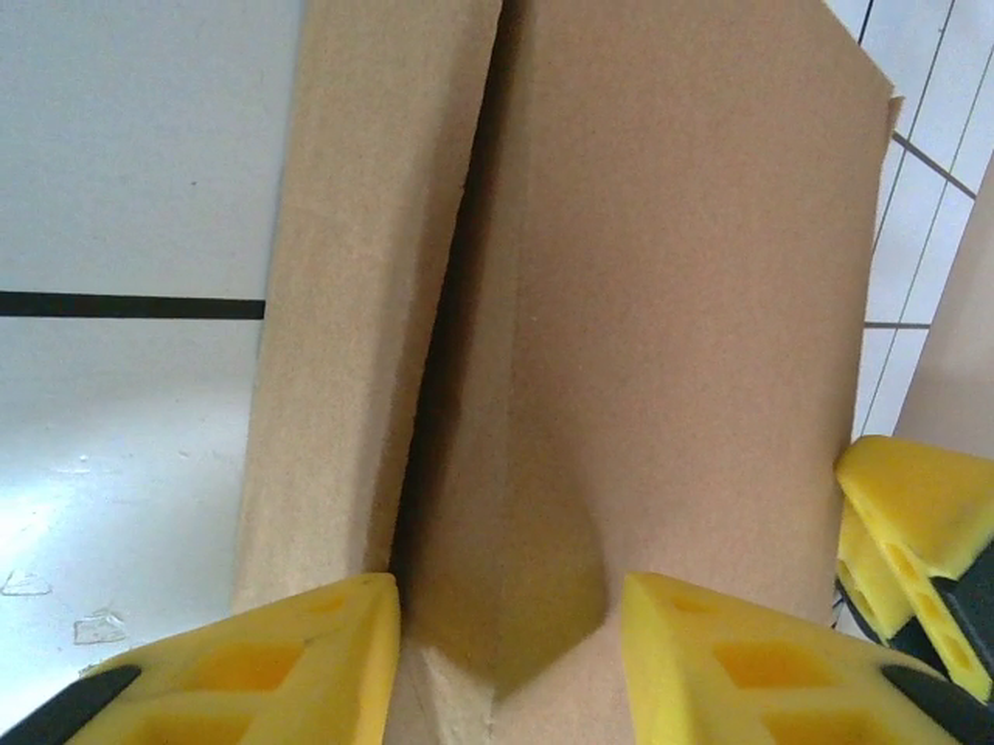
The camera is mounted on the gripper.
the creased cardboard at pixel (392,73) target offset from fingertips: 0.016 m to the left; 0.072 m up; 0.030 m forward
